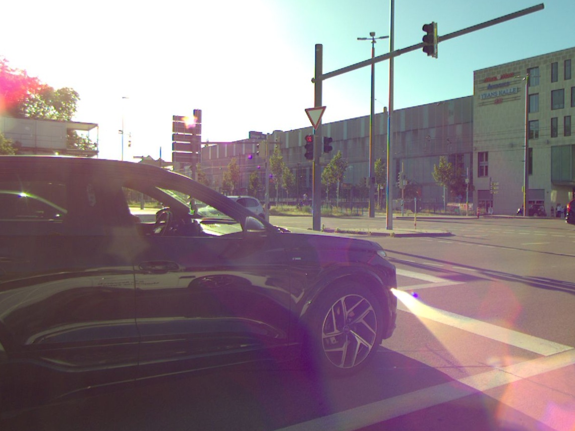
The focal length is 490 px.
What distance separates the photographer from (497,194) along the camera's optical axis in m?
69.9

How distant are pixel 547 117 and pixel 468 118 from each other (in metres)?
12.2

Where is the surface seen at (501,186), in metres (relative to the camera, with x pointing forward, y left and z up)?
(69.38, -30.66, 4.09)

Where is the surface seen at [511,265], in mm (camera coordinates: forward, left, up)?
(9988, -4589, -979)

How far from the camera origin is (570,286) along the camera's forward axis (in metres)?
7.79

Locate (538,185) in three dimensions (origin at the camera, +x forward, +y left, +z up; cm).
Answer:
(6535, -3378, 395)

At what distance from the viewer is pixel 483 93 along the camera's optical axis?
7100 centimetres

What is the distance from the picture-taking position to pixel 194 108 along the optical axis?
33.1 m

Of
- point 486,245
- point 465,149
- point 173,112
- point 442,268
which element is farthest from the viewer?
point 465,149

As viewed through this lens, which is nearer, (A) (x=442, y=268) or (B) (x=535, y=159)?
(A) (x=442, y=268)

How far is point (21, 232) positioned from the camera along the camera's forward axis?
278cm

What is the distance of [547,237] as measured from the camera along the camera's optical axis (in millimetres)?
17185

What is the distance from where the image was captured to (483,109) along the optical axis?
71.4 metres

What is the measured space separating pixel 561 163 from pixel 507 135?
8517 mm

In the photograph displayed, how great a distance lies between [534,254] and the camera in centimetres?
1177

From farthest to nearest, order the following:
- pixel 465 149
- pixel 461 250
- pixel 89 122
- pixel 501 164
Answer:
pixel 465 149 > pixel 501 164 > pixel 89 122 > pixel 461 250

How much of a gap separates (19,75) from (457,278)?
70029mm

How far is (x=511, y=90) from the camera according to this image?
67.9 meters

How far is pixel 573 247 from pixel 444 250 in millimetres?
4372

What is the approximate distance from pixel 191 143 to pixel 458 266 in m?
25.6

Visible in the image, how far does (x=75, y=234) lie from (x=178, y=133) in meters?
30.6

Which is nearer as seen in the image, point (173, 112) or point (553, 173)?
point (173, 112)

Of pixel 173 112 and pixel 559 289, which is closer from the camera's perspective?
pixel 559 289
